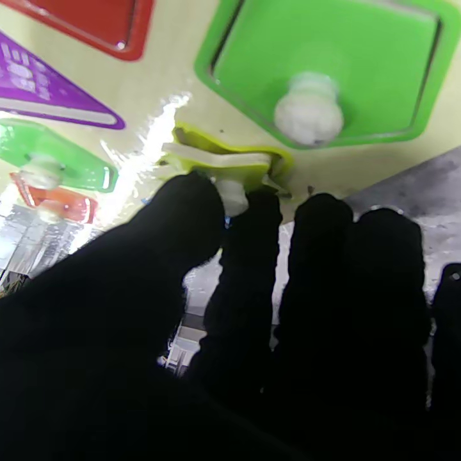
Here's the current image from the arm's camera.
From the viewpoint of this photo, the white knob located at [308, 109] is 3 inches away.
